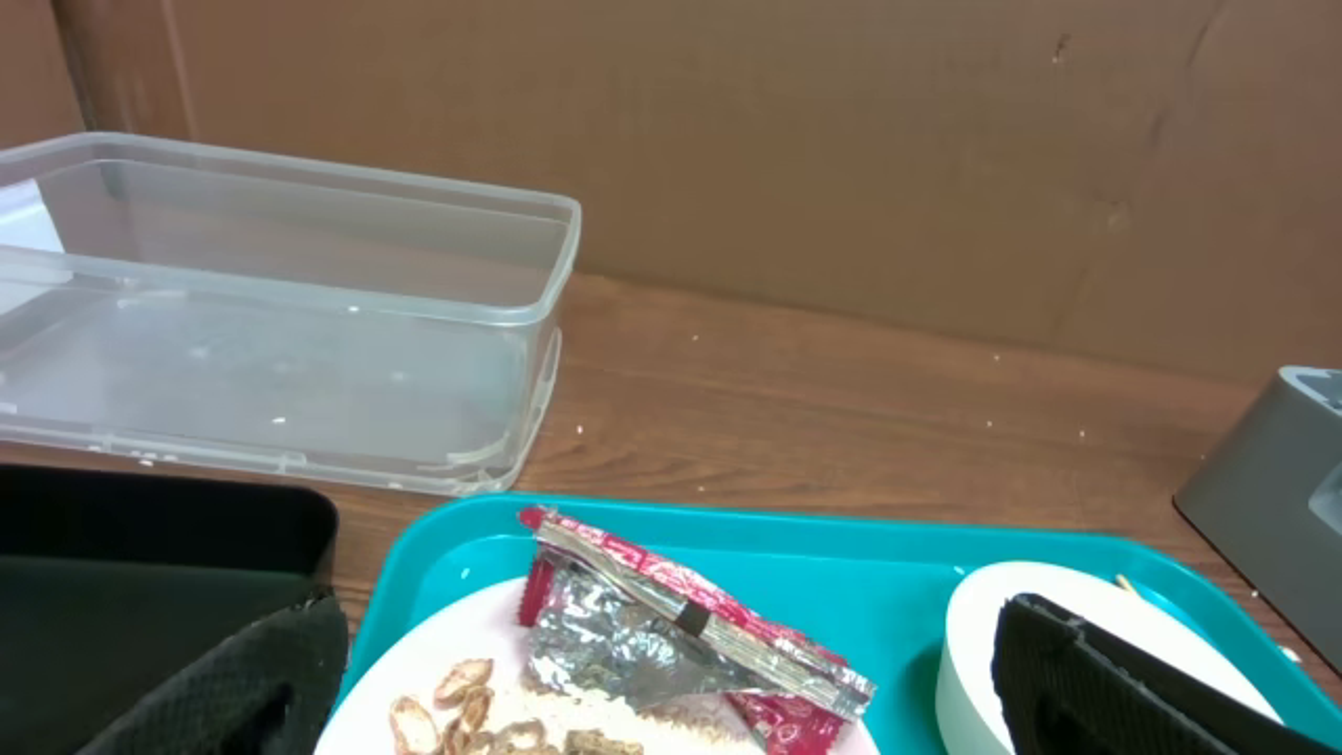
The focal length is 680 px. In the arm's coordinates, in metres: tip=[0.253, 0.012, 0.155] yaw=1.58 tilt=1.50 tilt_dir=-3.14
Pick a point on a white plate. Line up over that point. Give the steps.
White plate: pixel (472, 630)
Going straight down, the gripper lands: below the image
Offset right in the image ~ -0.053 m
Offset up in the image ~ 0.111 m
Image right, in the arm's axes = (cos(yaw), sin(yaw)) = (cos(1.58), sin(1.58)) = (-0.009, 1.000)
Image up, in the arm's axes = (-sin(yaw), cos(yaw)) = (-1.000, -0.009)
Move = offset right * image right + offset up * image up = -0.053 * (-0.009, 1.000) + 0.111 * (-1.000, -0.009) = (-0.111, -0.054) m
New position = tip + move = (0.253, 0.012) + (-0.111, -0.054) = (0.142, -0.042) m
Distance to move = sqrt((-0.111)**2 + (-0.054)**2) = 0.123 m
Lined up before the move (within 0.02 m)? 0.123 >= 0.02, so no
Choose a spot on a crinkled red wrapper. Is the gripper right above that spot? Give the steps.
Crinkled red wrapper: pixel (789, 722)
Going straight down, the gripper lands: below the image
Offset right in the image ~ 0.066 m
Offset up in the image ~ 0.080 m
Image right, in the arm's axes = (cos(yaw), sin(yaw)) = (cos(1.58), sin(1.58)) = (-0.009, 1.000)
Image up, in the arm's axes = (-sin(yaw), cos(yaw)) = (-1.000, -0.009)
Move = offset right * image right + offset up * image up = 0.066 * (-0.009, 1.000) + 0.080 * (-1.000, -0.009) = (-0.081, 0.065) m
New position = tip + move = (0.253, 0.012) + (-0.081, 0.065) = (0.172, 0.077) m
Distance to move = sqrt((-0.081)**2 + 0.065**2) = 0.104 m
Lined up (within 0.02 m)? 0.104 >= 0.02, so no
